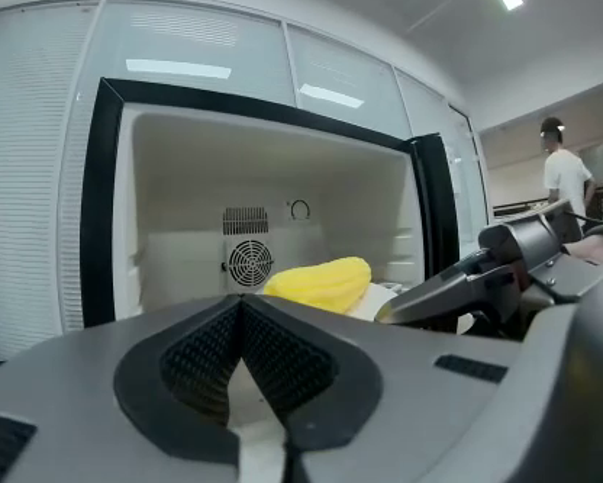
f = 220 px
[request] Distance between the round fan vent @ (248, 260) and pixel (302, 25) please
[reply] 153.0 centimeters
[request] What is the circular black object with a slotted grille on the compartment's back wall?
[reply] A fan vent
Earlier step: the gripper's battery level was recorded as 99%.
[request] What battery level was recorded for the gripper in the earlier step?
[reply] 99%
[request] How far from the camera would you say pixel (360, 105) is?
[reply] 123.1 centimeters
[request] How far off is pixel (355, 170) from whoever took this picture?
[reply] 32.4 centimeters
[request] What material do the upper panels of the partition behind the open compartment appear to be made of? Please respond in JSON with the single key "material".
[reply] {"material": "glass"}
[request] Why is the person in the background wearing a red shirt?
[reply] The shirt worn by the person in the background is white, not red.
